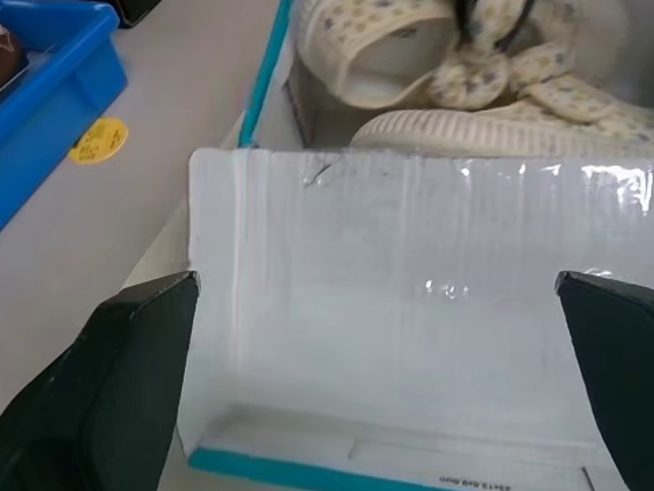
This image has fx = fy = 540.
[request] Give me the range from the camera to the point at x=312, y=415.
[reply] About 228 mm.
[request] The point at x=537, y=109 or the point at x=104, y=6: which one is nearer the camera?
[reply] The point at x=537, y=109, I think.
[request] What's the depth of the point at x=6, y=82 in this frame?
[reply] I'd say 373 mm.
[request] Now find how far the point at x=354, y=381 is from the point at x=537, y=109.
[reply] It's about 150 mm.
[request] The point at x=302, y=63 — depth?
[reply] 296 mm, roughly.
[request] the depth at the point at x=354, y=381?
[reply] It's roughly 222 mm from the lens.
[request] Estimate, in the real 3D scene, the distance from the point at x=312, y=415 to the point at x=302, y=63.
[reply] They're about 185 mm apart.
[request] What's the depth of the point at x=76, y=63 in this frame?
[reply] It's roughly 366 mm from the lens.
